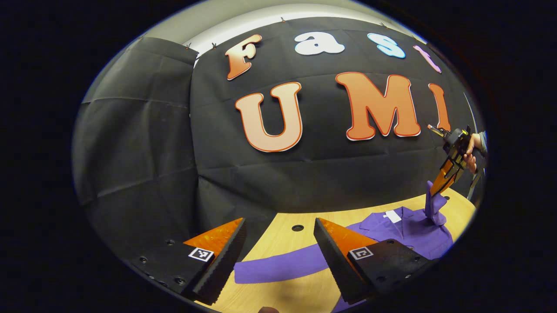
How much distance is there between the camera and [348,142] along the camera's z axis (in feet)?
1.734

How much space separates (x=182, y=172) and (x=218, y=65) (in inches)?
30.41

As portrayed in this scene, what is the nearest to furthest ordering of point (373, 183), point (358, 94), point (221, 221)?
point (358, 94), point (373, 183), point (221, 221)

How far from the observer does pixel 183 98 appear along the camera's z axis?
61.0cm

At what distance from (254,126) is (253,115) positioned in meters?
0.061

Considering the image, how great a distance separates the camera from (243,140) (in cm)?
69.7

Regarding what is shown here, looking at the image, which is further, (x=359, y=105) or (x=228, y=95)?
(x=228, y=95)

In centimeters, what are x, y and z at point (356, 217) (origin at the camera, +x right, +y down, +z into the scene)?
(39.7, 32.7, 56.6)

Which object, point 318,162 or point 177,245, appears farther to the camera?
point 318,162

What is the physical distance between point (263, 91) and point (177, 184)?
69.6cm

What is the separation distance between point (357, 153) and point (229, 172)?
66.7cm

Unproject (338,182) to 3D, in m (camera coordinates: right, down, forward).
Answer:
(0.287, 0.120, 0.609)

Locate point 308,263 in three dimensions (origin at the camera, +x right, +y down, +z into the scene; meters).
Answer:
(0.098, 0.378, 0.320)

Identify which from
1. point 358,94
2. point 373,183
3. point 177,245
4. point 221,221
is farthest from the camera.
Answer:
point 221,221

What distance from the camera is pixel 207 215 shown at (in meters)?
0.742

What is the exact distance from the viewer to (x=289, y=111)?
1.834 feet

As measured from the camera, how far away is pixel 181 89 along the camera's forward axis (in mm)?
575

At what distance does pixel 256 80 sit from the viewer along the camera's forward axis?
58.3 centimetres

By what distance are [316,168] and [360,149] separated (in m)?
0.225

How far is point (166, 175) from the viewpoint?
0.524m

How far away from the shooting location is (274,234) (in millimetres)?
558

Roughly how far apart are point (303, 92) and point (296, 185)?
1.637ft

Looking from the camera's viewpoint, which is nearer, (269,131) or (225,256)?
(225,256)
